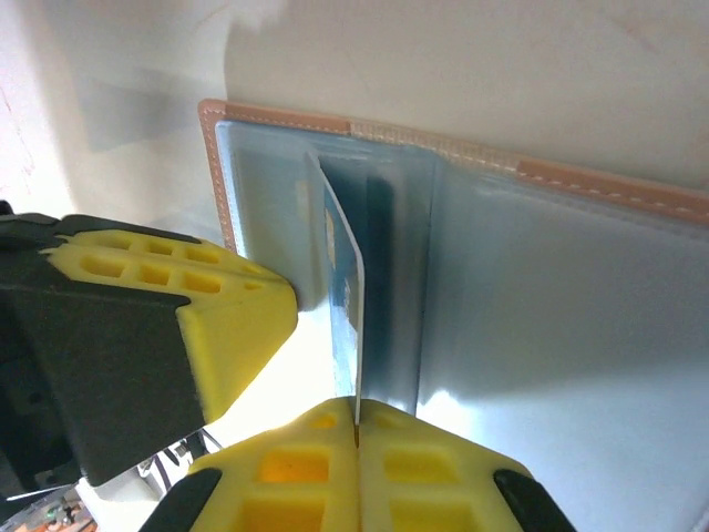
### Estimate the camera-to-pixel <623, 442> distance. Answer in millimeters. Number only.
87

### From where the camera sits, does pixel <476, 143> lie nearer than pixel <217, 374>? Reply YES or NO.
YES

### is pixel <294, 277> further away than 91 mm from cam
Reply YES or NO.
YES

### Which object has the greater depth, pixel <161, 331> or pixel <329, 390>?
pixel <329, 390>

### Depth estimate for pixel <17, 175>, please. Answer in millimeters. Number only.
369

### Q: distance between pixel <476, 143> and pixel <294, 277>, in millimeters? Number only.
69

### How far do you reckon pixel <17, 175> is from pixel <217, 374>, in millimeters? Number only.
378

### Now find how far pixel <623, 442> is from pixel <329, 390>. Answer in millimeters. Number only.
89

